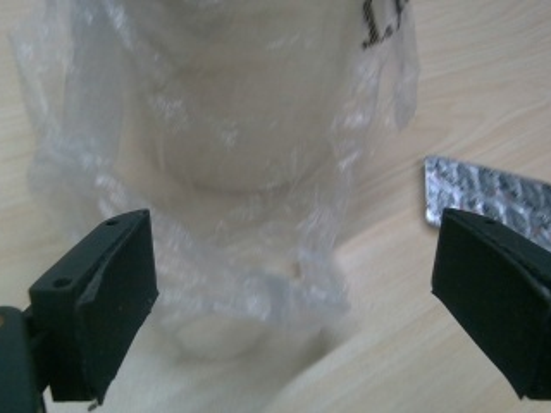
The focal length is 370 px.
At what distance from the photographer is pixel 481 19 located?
0.40 meters

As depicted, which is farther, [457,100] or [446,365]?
[457,100]

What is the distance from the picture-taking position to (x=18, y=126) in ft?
0.72

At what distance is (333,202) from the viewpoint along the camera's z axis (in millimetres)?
214

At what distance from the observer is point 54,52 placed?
0.880 feet

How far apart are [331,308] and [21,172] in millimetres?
182

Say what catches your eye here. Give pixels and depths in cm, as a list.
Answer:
- silver blister pack (500,202): 22.0 cm
- bag (238,214): 20.0 cm

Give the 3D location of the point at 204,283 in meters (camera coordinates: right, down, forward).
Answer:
(-0.034, 0.036, 0.173)

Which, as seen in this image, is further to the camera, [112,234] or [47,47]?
[47,47]

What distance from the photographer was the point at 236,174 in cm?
19.3

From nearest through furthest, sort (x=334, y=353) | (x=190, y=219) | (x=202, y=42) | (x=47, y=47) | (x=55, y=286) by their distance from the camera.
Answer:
(x=55, y=286) → (x=202, y=42) → (x=334, y=353) → (x=190, y=219) → (x=47, y=47)

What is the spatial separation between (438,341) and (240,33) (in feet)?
0.52

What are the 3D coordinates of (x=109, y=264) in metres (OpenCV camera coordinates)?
(-0.032, 0.011, 0.070)

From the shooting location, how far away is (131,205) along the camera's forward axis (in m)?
0.19

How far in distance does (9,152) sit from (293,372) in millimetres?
198

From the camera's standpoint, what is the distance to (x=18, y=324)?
0.06 meters

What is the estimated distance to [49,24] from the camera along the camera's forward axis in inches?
11.37

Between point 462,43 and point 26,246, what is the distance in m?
0.39
